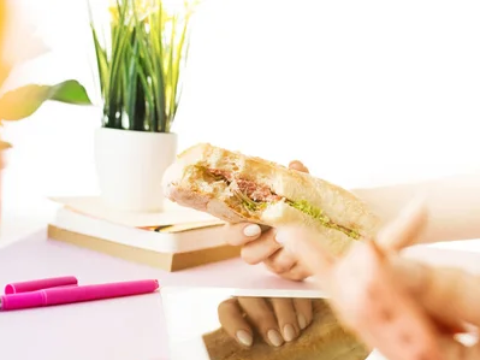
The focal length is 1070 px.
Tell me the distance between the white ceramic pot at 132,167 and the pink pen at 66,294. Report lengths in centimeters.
~30.1 centimeters
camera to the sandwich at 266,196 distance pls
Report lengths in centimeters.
~86.9 centimeters
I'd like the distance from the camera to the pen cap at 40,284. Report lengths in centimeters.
~81.8 centimeters
